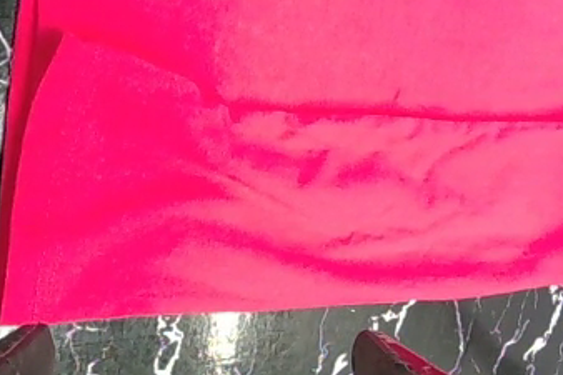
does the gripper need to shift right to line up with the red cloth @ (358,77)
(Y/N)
Y
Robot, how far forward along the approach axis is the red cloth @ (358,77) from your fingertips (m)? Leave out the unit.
0.187
